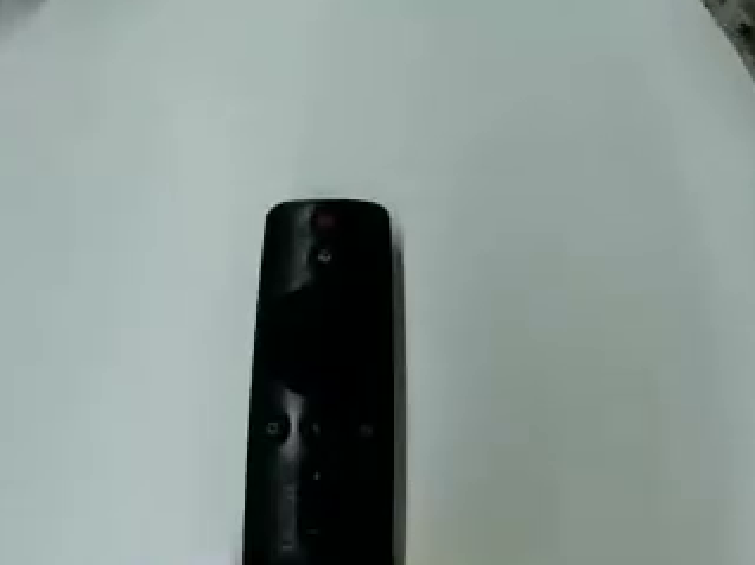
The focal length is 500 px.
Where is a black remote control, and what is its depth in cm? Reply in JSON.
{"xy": [319, 490], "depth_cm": 11.4}
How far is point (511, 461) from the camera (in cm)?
13.7
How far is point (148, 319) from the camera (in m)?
0.15
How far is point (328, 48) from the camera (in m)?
0.19
